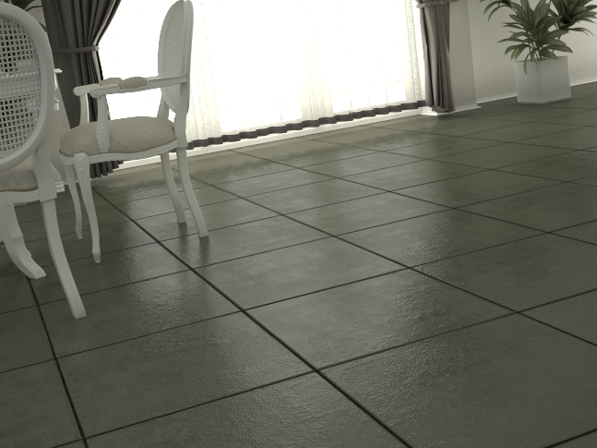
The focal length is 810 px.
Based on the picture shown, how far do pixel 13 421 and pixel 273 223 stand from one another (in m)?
1.91

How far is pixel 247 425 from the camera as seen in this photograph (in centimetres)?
184

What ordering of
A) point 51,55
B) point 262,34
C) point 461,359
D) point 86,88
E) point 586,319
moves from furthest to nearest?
point 262,34 → point 86,88 → point 51,55 → point 586,319 → point 461,359

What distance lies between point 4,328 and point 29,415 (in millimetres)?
792

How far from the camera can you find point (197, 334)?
8.02ft

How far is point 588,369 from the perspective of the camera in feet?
6.21

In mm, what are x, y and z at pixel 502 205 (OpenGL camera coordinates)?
(875, 80, -3521)

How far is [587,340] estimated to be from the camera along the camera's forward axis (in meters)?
2.05

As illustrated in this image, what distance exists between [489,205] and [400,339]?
4.94 feet

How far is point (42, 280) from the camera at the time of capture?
10.8 ft

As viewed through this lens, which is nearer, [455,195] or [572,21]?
[455,195]

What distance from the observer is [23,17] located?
2.42 metres

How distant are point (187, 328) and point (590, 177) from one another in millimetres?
2214

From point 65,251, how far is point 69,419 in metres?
1.88

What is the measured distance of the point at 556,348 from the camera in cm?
202

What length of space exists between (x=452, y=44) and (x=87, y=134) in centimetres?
431

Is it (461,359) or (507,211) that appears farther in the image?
(507,211)

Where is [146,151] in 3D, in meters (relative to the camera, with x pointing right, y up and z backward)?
(-0.65, 0.31, -3.47)

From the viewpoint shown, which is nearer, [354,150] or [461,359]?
[461,359]

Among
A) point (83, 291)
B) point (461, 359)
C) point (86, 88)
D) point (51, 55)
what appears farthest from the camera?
point (86, 88)

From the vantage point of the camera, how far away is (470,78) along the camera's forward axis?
7047mm

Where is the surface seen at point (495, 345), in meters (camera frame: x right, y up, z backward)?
(0.50, -0.31, -2.09)

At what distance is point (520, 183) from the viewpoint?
3905mm
